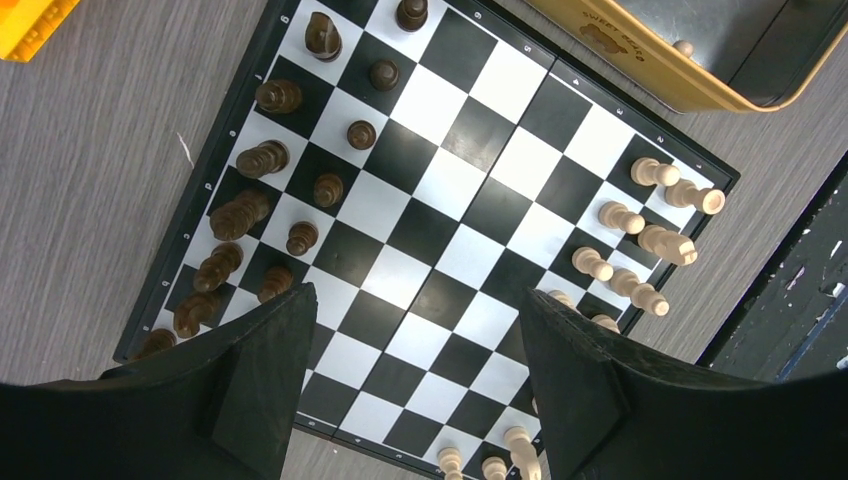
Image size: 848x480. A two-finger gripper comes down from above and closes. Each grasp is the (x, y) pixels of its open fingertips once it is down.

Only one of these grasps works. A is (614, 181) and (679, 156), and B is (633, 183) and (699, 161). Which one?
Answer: A

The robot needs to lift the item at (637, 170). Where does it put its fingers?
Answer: [[631, 195], [663, 145]]

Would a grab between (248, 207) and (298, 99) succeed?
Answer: No

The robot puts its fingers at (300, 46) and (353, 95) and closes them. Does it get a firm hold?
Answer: No

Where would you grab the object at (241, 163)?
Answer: [[254, 123], [288, 189]]

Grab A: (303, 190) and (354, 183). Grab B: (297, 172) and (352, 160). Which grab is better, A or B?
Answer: A

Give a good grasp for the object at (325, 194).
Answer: [[304, 179], [353, 196]]

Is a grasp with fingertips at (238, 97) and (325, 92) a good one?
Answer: Yes

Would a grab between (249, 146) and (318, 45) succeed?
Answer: No

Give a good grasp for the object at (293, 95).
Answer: [[237, 99], [326, 93]]

